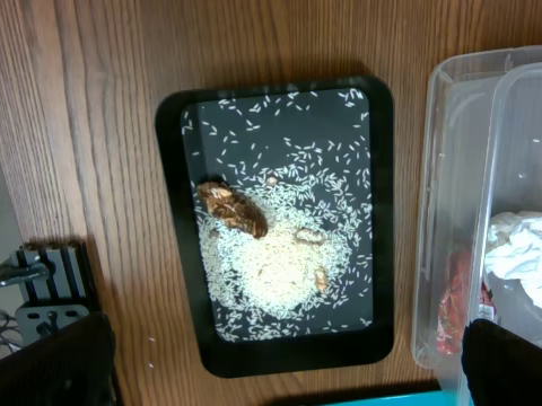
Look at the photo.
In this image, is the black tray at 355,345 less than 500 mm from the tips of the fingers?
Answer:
yes
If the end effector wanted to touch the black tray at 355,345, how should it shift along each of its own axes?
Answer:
69 mm to the right; 239 mm down; 216 mm forward
